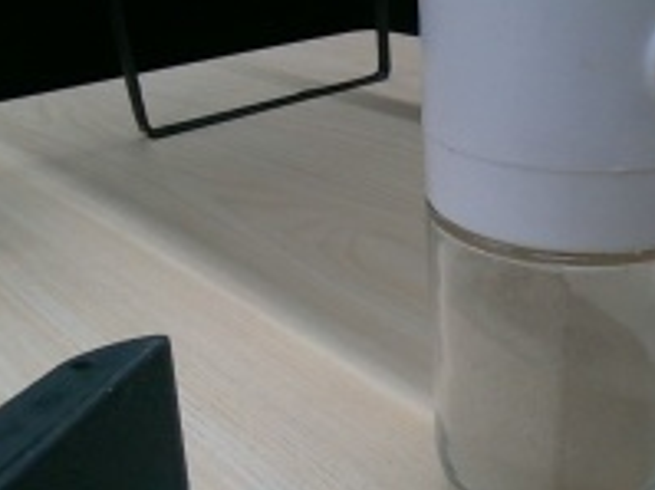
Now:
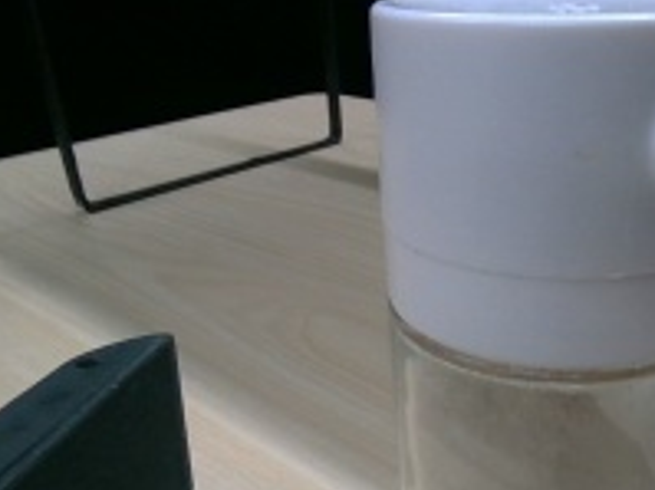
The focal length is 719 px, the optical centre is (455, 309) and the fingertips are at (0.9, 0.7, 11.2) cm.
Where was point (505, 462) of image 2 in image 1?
[520, 336]
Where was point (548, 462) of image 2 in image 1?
[556, 336]
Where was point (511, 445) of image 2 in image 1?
[525, 321]
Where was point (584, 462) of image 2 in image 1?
[588, 336]
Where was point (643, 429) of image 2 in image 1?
[642, 309]
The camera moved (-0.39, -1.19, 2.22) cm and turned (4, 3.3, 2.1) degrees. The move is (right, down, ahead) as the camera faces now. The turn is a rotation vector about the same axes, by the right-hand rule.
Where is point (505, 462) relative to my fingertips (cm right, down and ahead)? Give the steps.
Same point in image 1: (520, 336)
Lens distortion: small
With the camera's turn undone = (520, 336) rotated by (-4, -3.3, -2.1) degrees = (480, 385)
Shift in y = 385 - 462 = -77 px
Pixels from centre = 385 - 309 = 76 px
Depth = (focal length * move down - pixels from centre * move ahead) / shift = (719 * (-1.19) - 76 * 2.22) / (-77) = (-855.61 - 168.72) / (-77) = -1024.33 / (-77) = 13.3 cm
Right of the camera = (x - centre x) * depth / focal length = (505 - 455) * 13.3 / 719 = 0.9 cm
Down from the camera = (y - centre y) * depth / focal length = (462 - 309) * 13.3 / 719 = 2.8 cm
From the fingertips = (right, down, depth) - fingertips = (0.9, 2.8, 13.3) - (0.9, 0.7, 11.2) = (0.0, 2.1, 2.1) cm
Between the fingers? no
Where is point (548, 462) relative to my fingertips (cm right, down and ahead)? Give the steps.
Same point in image 1: (556, 336)
Lens distortion: small
With the camera's turn undone = (556, 336) rotated by (-4, -3.3, -2.1) degrees = (516, 383)
Shift in y = 383 - 462 = -79 px
Pixels from centre = 383 - 309 = 74 px
Depth = (focal length * move down - pixels from centre * move ahead) / shift = (719 * (-1.19) - 74 * 2.22) / (-79) = (-855.61 - 164.28) / (-79) = -1019.89 / (-79) = 12.9 cm
Right of the camera = (x - centre x) * depth / focal length = (548 - 455) * 12.9 / 719 = 1.7 cm
Down from the camera = (y - centre y) * depth / focal length = (462 - 309) * 12.9 / 719 = 2.7 cm
From the fingertips = (right, down, depth) - fingertips = (1.7, 2.7, 12.9) - (0.9, 0.7, 11.2) = (0.8, 2.0, 1.7) cm
Between the fingers? no
